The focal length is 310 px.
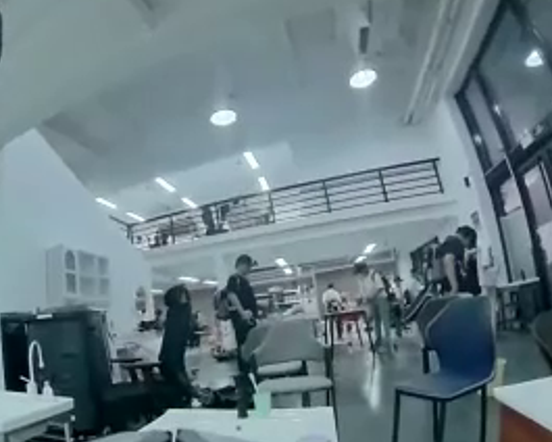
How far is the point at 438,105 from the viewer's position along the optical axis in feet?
21.517

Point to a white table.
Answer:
(251, 432)

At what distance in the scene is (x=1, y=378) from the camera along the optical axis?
1.351 meters

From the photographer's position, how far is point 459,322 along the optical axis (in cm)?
167.5

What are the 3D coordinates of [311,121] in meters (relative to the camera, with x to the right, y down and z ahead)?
(0.866, -2.299, 7.568)

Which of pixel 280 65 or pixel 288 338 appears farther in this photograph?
pixel 280 65

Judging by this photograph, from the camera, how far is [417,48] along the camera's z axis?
229.27 inches

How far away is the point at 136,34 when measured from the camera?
5.093 feet

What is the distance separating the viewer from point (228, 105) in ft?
22.399

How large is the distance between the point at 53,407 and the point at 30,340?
0.901m

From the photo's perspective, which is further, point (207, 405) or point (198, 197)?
point (198, 197)

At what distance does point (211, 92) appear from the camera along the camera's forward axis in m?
6.443

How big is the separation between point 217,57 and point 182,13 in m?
4.741

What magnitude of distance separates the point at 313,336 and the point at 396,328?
162.91 inches

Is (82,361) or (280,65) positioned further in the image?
(280,65)

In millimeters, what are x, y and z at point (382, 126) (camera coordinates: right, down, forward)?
(2539, -2238, 7673)

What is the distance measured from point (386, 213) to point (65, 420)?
22.246 ft

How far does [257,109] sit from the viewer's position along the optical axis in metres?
7.058
